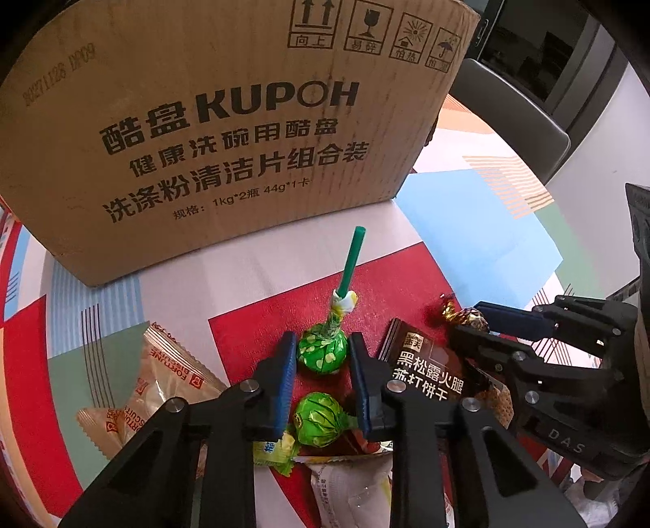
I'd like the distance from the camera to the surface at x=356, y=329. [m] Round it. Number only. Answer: 0.14
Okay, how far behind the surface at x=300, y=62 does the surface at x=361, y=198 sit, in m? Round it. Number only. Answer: 0.10
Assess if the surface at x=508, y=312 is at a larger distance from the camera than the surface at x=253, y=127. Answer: Yep
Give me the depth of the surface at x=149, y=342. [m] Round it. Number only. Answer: 0.09
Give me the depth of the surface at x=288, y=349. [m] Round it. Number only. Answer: 0.11
